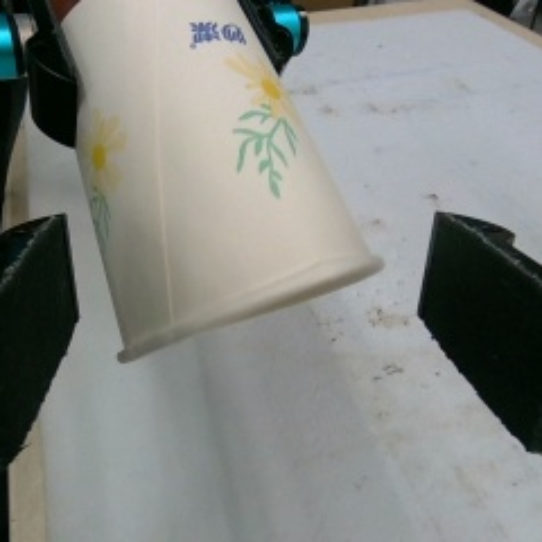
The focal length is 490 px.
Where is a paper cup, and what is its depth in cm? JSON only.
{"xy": [229, 235], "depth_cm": 9.9}
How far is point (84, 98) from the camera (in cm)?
11.3
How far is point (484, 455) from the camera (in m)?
0.203
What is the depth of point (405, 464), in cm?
20.1
